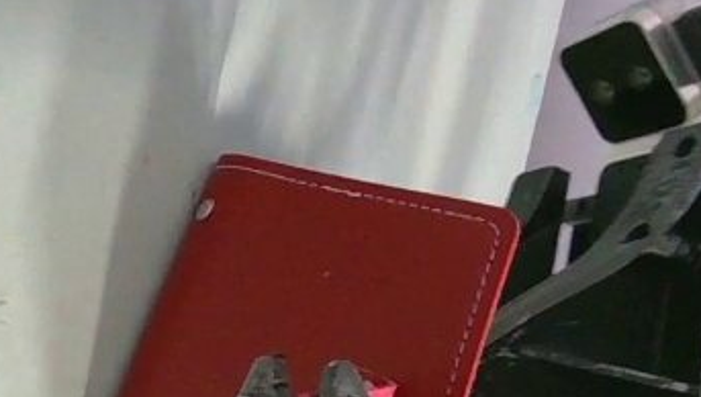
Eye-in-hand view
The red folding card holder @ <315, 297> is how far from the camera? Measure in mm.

200 millimetres

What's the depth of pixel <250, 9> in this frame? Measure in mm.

234 millimetres

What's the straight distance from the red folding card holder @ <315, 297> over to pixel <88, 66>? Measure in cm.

7.0 centimetres

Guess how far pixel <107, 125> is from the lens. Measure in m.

0.187 metres

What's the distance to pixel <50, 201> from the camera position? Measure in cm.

17.4 centimetres

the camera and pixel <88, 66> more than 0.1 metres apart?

yes

